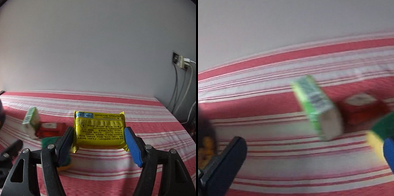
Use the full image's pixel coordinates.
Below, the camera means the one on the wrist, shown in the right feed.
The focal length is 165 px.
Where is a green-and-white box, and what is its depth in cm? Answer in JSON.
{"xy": [316, 106], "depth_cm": 14.6}
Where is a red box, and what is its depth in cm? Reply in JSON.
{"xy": [362, 111], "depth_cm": 16.0}
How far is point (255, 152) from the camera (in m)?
0.177
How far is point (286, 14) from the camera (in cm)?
38.8
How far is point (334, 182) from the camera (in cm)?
13.5
